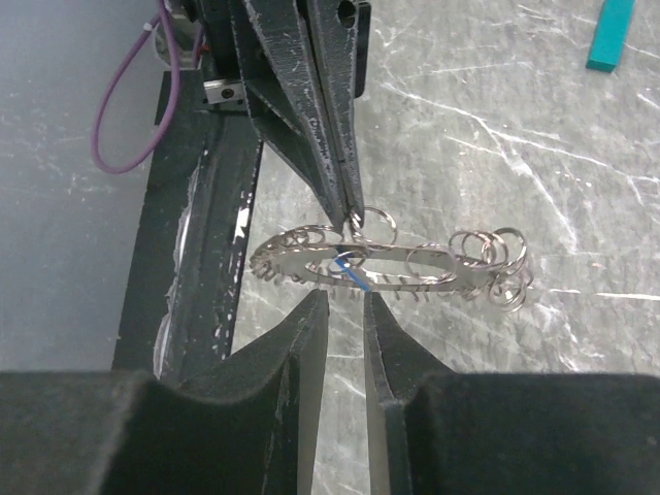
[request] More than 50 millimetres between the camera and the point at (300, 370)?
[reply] Yes.
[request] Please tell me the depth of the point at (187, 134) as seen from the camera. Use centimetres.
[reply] The camera is 49.1 centimetres from the point at (187, 134).
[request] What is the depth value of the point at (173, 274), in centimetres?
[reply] Somewhere near 46.2 centimetres.
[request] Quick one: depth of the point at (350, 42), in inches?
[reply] Maybe 6.6 inches.
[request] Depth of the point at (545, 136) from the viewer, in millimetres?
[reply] It's 415 millimetres away.
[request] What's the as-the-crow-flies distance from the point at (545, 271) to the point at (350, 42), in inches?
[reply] About 12.2 inches.
